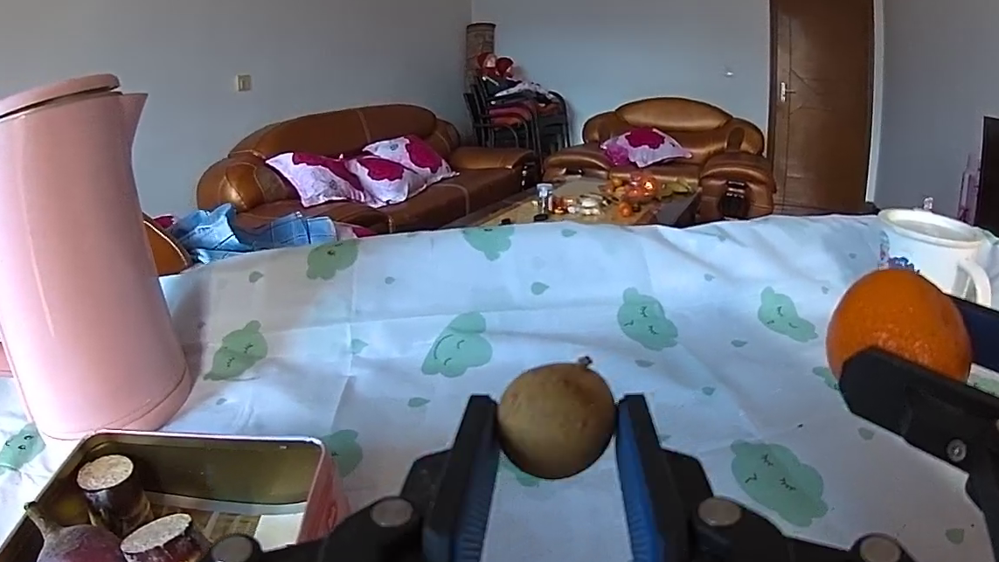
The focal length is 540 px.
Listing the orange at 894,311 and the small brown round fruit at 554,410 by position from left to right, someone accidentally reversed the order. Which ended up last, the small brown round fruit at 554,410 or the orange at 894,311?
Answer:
The small brown round fruit
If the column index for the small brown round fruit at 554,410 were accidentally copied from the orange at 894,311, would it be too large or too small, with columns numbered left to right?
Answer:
Too large
